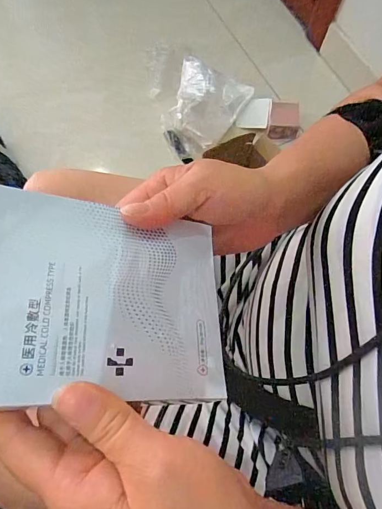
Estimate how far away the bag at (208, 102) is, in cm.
96.2
